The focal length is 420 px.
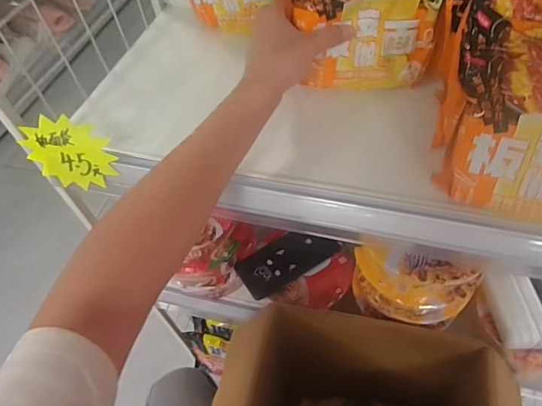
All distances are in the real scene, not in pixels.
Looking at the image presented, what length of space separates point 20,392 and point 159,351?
3.235ft

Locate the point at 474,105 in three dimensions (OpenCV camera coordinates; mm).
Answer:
(163, -78, 328)

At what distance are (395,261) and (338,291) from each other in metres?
0.217

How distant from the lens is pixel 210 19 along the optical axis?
59.1 cm

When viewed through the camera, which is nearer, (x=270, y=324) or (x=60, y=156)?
(x=60, y=156)

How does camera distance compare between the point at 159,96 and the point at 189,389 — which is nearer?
the point at 159,96

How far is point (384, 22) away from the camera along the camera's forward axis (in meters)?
0.423

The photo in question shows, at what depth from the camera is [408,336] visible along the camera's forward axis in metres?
0.591

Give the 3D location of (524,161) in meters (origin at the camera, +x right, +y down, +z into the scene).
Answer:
(0.205, -0.034, 0.328)

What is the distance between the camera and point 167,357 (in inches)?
46.18

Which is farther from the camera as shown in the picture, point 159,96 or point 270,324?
point 270,324

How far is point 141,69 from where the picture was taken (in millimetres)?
566

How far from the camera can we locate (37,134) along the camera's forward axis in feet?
1.515

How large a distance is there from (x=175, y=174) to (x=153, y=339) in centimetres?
93.2

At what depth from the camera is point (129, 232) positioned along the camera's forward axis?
1.048 ft

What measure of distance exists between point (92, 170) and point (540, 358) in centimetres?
60.9

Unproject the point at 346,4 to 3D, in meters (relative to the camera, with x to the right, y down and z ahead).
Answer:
(0.073, -0.189, 0.406)

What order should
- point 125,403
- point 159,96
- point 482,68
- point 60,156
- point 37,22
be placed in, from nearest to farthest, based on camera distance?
point 482,68 < point 60,156 < point 159,96 < point 125,403 < point 37,22

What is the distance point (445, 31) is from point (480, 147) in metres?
0.169

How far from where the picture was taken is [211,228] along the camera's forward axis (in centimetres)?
58.2

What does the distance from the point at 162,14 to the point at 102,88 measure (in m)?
0.179

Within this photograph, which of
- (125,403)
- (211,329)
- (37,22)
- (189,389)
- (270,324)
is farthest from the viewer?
(37,22)

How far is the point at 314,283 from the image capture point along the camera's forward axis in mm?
661
